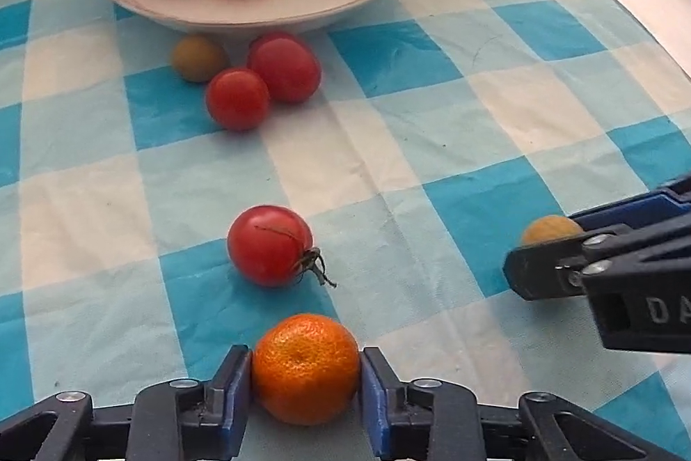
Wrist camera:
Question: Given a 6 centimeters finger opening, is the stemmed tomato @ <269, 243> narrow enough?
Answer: yep

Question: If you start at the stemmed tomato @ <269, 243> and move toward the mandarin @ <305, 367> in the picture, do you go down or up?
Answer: down

